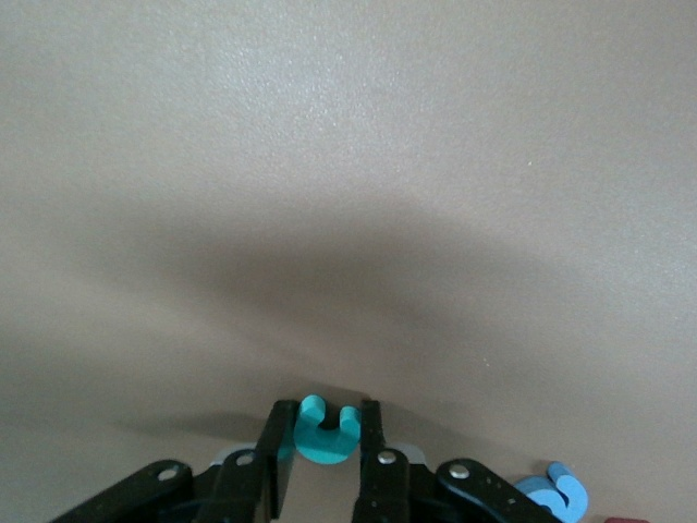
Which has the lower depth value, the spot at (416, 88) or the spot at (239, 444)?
The spot at (416, 88)
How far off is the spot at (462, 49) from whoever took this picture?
134 millimetres
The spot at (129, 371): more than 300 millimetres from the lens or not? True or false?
False
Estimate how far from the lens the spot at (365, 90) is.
135 millimetres
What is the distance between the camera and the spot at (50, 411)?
151 millimetres
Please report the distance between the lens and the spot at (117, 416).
153 millimetres
